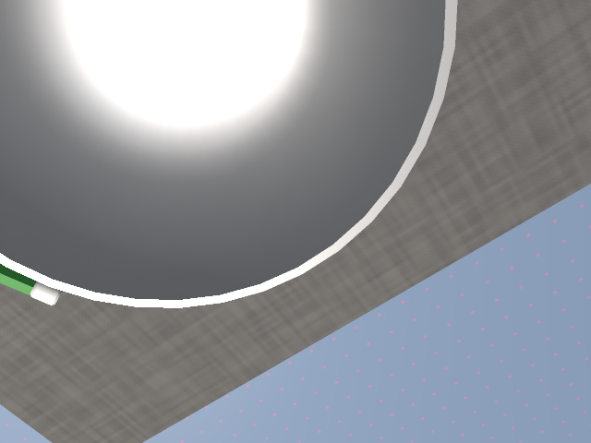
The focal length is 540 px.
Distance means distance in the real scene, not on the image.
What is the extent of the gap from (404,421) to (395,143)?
17.8cm

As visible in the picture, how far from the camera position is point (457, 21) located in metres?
0.192

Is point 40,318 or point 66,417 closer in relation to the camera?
point 40,318

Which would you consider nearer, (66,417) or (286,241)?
(286,241)

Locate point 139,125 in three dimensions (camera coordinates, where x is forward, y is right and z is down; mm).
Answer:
(191, -56, -35)

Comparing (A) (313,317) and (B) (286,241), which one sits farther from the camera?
(A) (313,317)

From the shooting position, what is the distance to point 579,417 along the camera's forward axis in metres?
0.294

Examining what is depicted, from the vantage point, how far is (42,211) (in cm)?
17.2

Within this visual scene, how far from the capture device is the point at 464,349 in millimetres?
263

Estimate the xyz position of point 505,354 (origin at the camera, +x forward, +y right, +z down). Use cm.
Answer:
(26.7, 10.2, 6.5)

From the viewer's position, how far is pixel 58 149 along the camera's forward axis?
18.0 centimetres

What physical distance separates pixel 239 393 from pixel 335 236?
13.1cm

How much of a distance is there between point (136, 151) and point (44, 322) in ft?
0.313

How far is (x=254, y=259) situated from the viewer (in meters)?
0.177

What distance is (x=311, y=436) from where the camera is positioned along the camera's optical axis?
28.0cm

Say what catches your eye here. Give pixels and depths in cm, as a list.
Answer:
- bowl (159,132): 19.3 cm

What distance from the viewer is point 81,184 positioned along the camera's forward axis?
182 mm

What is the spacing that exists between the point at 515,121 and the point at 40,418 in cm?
25.3
